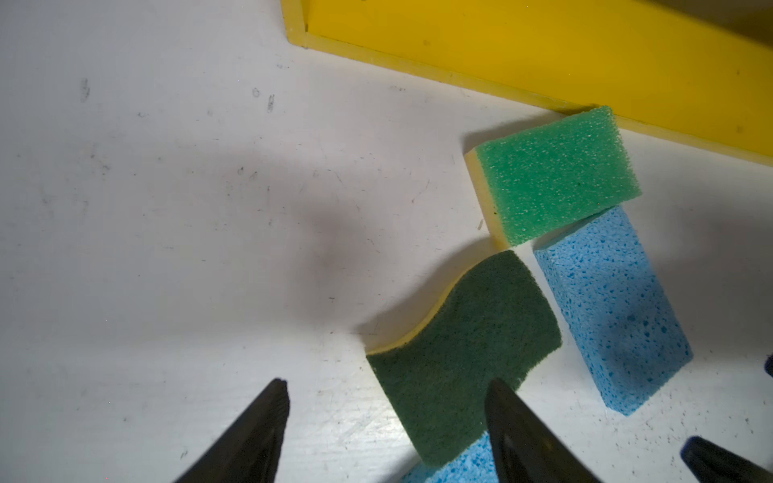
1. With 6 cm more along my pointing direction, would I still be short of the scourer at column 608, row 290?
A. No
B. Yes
B
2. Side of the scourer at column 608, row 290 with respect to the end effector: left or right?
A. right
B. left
A
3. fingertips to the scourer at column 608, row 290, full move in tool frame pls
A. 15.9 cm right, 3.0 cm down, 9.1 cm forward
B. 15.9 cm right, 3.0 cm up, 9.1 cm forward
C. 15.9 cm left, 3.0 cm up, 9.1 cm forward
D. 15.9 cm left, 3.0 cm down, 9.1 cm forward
A
